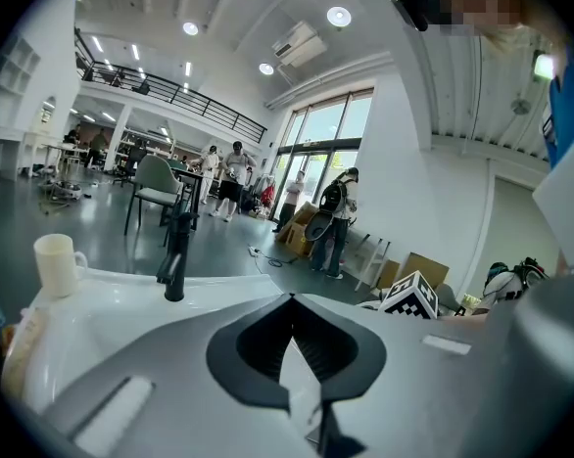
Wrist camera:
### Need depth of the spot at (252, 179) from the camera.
About 19.0 ft

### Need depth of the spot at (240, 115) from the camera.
About 16.1 ft

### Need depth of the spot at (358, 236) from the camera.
About 7.1 ft

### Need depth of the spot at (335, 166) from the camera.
About 11.0 ft

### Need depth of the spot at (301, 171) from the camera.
About 11.0 ft

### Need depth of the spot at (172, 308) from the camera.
About 0.8 ft

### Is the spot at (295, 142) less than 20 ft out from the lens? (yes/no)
Yes

